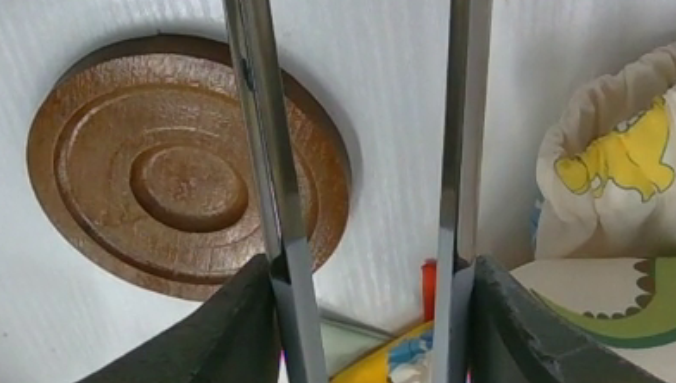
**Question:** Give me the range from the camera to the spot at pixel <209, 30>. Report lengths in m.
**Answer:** ~0.227 m

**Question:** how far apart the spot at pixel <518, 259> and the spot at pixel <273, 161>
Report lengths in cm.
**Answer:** ~17.7 cm

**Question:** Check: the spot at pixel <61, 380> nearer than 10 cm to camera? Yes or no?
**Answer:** No

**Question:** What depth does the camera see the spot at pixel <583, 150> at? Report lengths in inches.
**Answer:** ~7.9 in

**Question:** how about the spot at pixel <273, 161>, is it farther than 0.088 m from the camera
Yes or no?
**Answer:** Yes

